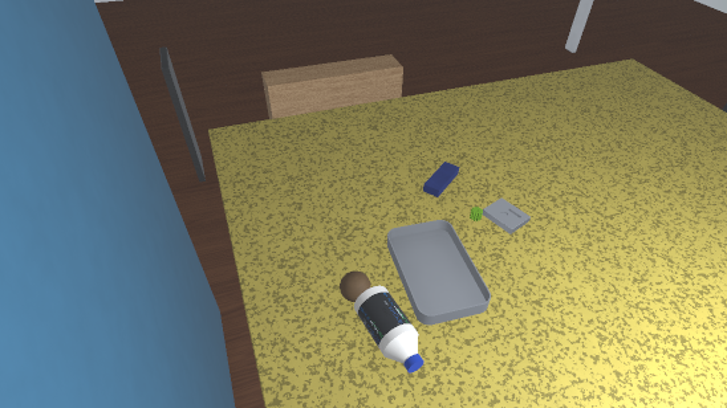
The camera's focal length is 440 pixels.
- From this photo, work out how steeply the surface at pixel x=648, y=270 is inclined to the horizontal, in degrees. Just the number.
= 0
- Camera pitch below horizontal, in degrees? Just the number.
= 42
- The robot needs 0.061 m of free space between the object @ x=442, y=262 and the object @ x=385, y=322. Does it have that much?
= no
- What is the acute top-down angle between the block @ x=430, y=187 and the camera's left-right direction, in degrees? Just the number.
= 56
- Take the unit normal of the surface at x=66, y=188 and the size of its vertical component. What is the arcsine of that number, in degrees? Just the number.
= 0
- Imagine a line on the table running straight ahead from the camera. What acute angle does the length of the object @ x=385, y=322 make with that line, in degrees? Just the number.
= 28
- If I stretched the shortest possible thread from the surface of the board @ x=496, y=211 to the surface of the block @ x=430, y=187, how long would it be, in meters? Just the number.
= 0.108
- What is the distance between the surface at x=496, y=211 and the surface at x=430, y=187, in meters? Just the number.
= 0.159
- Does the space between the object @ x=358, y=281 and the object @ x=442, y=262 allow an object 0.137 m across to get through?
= no
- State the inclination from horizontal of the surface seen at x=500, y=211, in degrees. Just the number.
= 1
